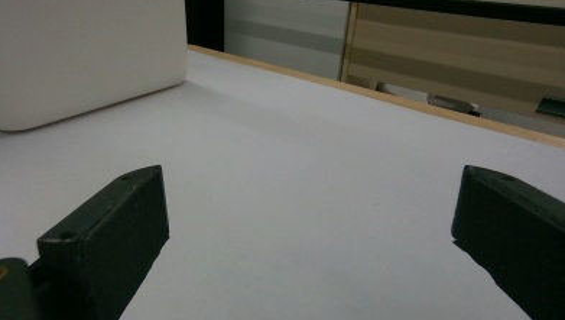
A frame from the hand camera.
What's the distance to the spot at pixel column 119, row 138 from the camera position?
around 31.6 centimetres
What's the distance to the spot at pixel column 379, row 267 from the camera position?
around 19.7 centimetres
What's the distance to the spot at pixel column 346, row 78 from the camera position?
around 156.8 centimetres
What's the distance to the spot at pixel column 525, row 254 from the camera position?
around 7.2 centimetres
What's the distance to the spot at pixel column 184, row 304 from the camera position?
around 16.9 centimetres
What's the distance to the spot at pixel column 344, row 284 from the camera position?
around 18.5 centimetres
